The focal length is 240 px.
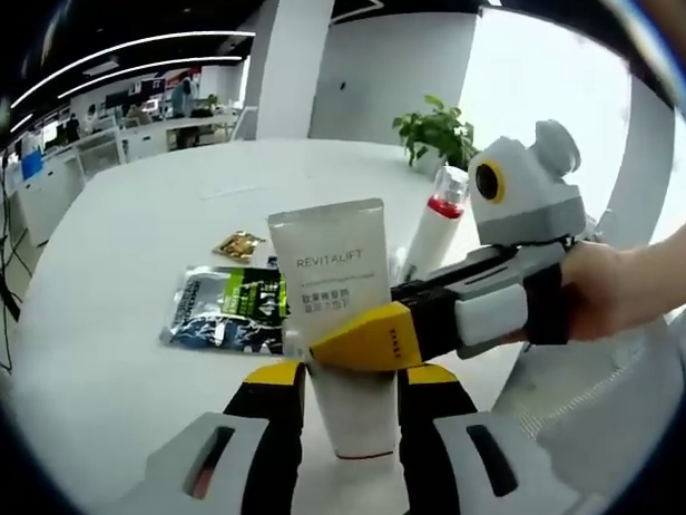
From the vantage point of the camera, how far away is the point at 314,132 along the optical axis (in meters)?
3.444

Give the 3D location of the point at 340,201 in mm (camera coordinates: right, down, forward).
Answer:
(-6, -124, 511)

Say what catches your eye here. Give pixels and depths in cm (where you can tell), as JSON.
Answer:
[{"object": "white counter", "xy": [128, 356]}, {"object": "white REVITALIFT tube", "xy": [337, 289], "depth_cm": 9.4}]

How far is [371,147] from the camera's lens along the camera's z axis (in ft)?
4.077

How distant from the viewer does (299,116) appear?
257.0cm

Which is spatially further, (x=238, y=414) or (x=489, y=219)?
(x=489, y=219)

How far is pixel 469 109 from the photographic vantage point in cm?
182.6

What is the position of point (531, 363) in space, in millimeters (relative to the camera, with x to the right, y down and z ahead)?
(256, 145, 219)

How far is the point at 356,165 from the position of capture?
2.655ft

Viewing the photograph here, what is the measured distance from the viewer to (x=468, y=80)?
1.674 metres

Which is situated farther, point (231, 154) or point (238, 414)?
point (231, 154)

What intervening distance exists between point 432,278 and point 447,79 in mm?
2765

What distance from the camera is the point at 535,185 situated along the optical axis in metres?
0.085

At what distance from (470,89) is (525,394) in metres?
2.666

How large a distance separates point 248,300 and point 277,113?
285.0 cm

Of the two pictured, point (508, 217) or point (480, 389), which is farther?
point (480, 389)

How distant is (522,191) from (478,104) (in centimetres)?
256.8

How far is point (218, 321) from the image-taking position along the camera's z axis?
21.4 centimetres
